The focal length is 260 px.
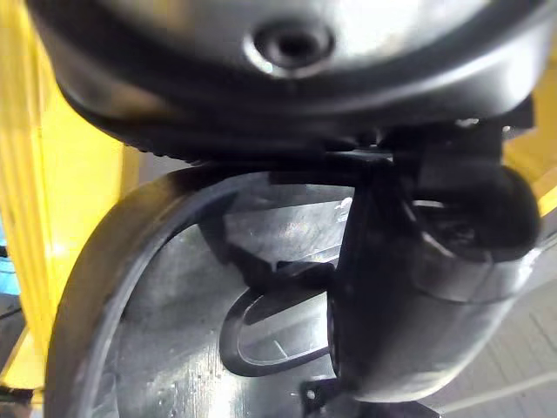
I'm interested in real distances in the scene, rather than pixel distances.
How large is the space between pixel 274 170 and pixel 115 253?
2.04 inches

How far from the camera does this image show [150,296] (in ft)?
0.280

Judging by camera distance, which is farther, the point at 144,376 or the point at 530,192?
the point at 144,376

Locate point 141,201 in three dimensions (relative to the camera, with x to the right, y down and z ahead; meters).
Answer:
(-0.046, -0.007, 0.080)

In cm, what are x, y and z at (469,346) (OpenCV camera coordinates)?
(5.0, 3.4, 7.2)

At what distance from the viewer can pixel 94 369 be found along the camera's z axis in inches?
2.59

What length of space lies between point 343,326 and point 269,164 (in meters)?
0.064

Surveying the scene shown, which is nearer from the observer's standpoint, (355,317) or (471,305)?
(471,305)

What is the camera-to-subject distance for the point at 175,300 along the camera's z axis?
0.305 feet

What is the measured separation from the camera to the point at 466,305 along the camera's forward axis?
0.212ft

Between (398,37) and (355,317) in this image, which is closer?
(398,37)

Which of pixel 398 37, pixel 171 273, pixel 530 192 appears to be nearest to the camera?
pixel 398 37

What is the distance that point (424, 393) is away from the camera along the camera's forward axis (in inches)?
3.53

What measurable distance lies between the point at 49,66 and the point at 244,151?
274 mm

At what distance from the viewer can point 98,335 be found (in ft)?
0.216

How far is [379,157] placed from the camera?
0.078 metres

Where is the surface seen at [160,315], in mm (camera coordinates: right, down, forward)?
(-45, 32, 91)

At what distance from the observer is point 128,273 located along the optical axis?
69mm

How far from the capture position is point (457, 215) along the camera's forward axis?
6.3 cm

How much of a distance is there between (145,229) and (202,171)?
0.079 feet

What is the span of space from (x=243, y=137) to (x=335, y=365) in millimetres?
98

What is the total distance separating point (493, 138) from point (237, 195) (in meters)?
0.069

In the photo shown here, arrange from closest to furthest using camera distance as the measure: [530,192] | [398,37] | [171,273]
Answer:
[398,37] < [530,192] < [171,273]
